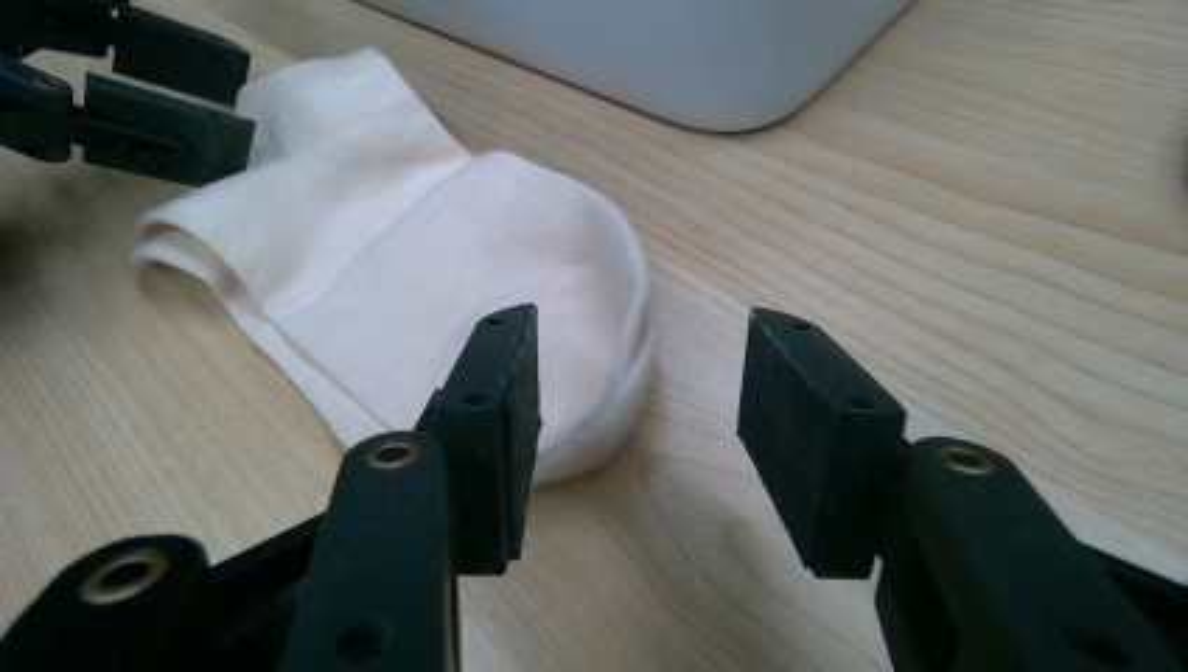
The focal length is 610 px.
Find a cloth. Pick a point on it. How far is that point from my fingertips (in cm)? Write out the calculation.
Where the fingertips would meet: pixel (641, 371), depth: about 11.2 cm
Cloth: pixel (376, 236), depth: about 17.7 cm
Forward = object depth - fingertip depth = 17.7 - 11.2 = 6.5 cm
Right of the fingertips: about -7.2 cm
Down from the fingertips: about -3.5 cm
Distance = sqrt(forward^2 + right^2 + down^2) = sqrt(6.5^2 + (-7.2)^2 + (-3.5)^2) = 10.3 cm
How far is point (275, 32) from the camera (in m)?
0.281
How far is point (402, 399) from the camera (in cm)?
14.1
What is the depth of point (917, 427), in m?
0.127
